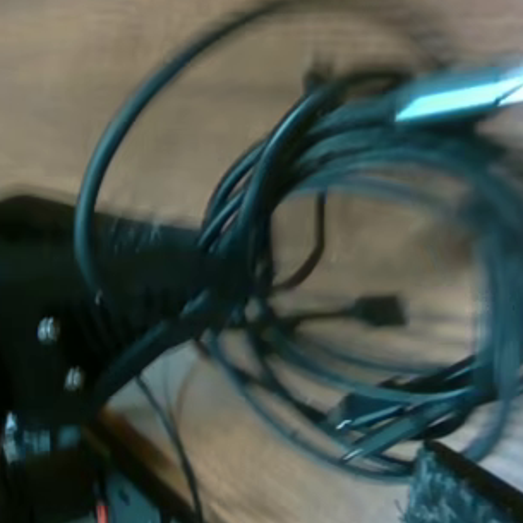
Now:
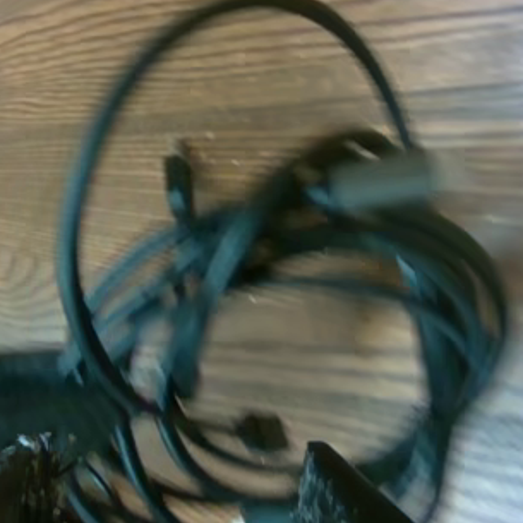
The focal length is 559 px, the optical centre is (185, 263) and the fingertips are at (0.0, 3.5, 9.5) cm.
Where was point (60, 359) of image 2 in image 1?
[201, 228]
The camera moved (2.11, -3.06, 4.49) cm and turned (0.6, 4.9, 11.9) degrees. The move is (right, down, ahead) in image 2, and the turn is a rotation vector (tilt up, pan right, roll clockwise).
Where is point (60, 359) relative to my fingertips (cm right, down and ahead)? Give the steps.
Match in image 1: (201, 228)
Lens distortion: small
Without the rotation = (201, 228) rotated by (-0.6, -4.9, -11.9) degrees = (147, 236)
Shift in y = 236 - 359 = -123 px
Pixels from centre = 236 - 263 = -27 px
Depth = (focal length * move down - pixels from centre * move ahead) / shift = (559 * (-3.06) - (-27) * 4.49) / (-123) = (-1710.54 - (-121.23)) / (-123) = -1589.31 / (-123) = 12.9 cm
Right of the camera = (x - centre x) * depth / focal length = (60 - 185) * 12.9 / 559 = -2.9 cm
Down from the camera = (y - centre y) * depth / focal length = (359 - 263) * 12.9 / 559 = 2.2 cm
From the fingertips = (right, down, depth) - fingertips = (-2.9, 2.2, 12.9) - (0.0, 3.5, 9.5) = (-2.9, -1.3, 3.4) cm
Would closing now pinch that exact spot? no
